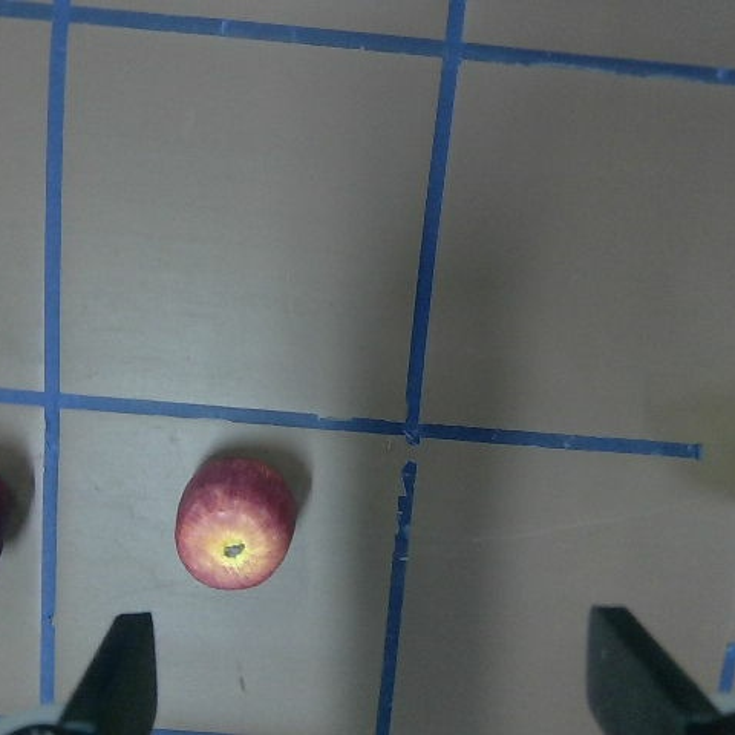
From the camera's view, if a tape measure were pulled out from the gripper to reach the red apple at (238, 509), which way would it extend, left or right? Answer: Left.
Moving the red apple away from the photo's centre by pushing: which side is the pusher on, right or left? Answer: Right.
